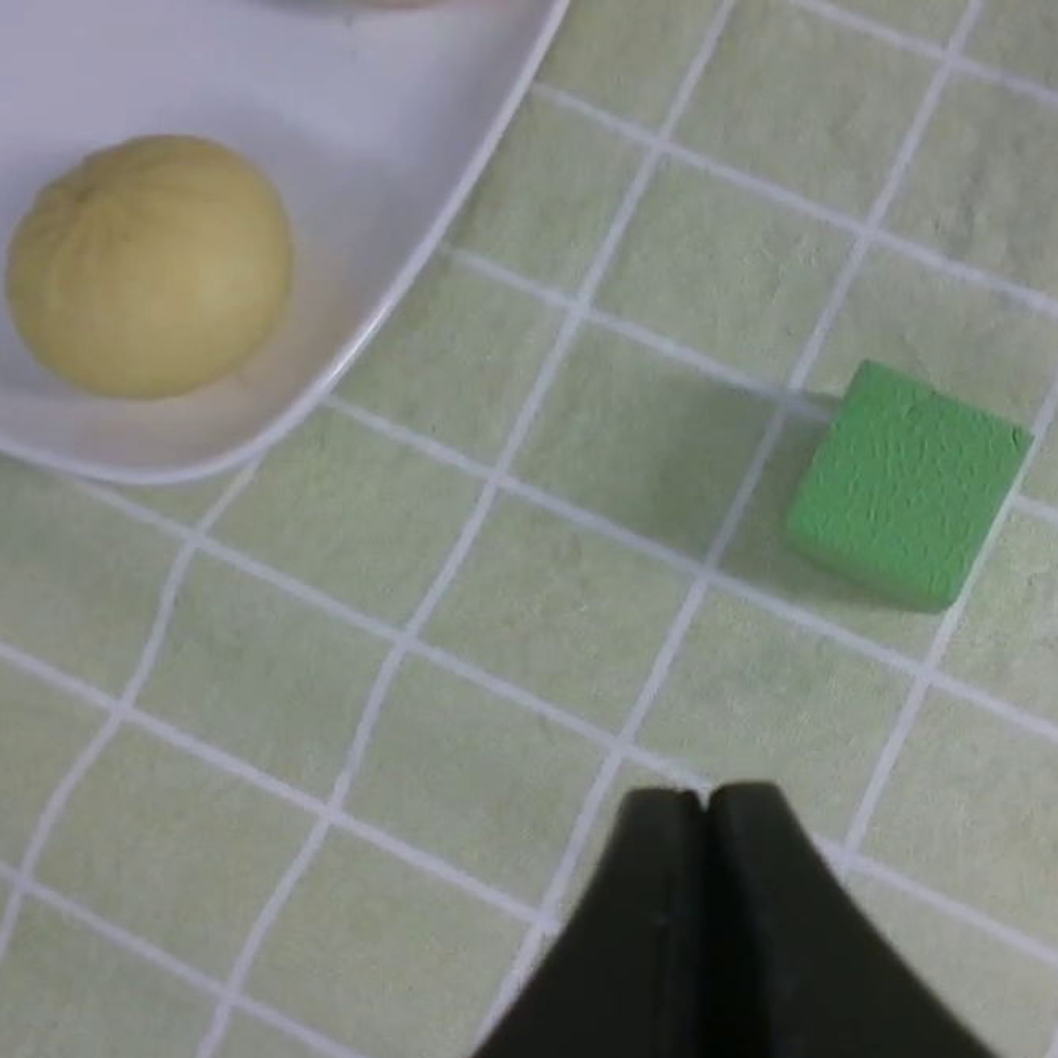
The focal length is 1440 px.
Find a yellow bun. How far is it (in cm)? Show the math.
Pixel: (150, 264)
Edge pixels: (11, 312), (288, 227)
Size in the image = sqrt((288 - 11)^2 + (312 - 227)^2) = 290 px
True size ≈ 5.5 cm
Depth = focal length * true size / size in the image = 1440 * 5.5 / 290 = 27.3 cm
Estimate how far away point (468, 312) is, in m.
0.311
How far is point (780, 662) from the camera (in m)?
0.293
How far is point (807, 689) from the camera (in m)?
0.292
